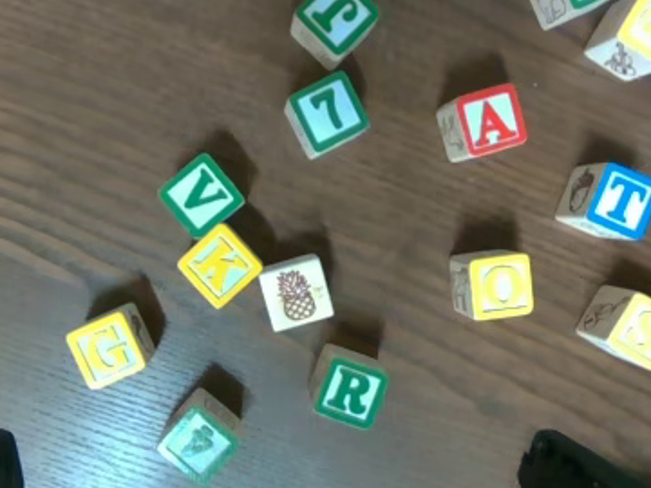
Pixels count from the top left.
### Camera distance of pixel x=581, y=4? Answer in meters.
I'd estimate 0.292 m.

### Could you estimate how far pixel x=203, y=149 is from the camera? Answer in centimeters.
Approximately 30.1 cm.

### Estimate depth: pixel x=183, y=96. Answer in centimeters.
It's about 29.8 cm away.

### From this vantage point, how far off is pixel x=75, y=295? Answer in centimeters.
Around 29.6 cm.

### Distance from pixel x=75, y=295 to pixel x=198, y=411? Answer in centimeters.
approx 9.0 cm

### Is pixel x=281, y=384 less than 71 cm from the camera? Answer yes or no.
Yes.

